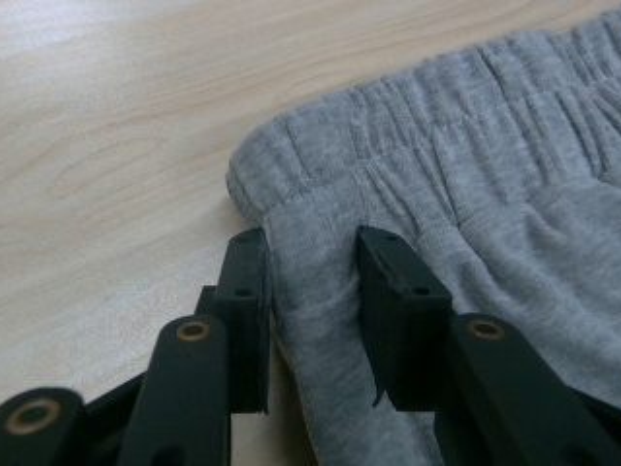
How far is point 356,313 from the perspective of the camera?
0.315ft

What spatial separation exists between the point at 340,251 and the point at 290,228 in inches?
0.52

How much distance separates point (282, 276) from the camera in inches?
3.79

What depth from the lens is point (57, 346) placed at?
0.341 feet

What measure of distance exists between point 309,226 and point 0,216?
0.287 feet

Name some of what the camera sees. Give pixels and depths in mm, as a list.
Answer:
- shorts (546, 195): 134 mm

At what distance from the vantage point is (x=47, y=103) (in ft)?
0.414

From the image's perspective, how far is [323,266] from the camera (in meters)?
0.098

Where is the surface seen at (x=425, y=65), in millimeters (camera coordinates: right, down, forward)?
(38, -56, 144)

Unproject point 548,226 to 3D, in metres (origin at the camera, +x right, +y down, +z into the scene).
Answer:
(0.068, -0.002, 0.126)

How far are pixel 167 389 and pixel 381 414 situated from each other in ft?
0.174

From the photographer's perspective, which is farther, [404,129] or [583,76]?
[583,76]

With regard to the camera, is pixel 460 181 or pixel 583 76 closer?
pixel 460 181

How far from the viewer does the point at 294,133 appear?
110 millimetres

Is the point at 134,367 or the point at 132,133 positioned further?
the point at 132,133

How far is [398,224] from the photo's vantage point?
0.116 meters

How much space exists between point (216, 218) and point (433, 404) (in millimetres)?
77

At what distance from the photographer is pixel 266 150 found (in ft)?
0.352
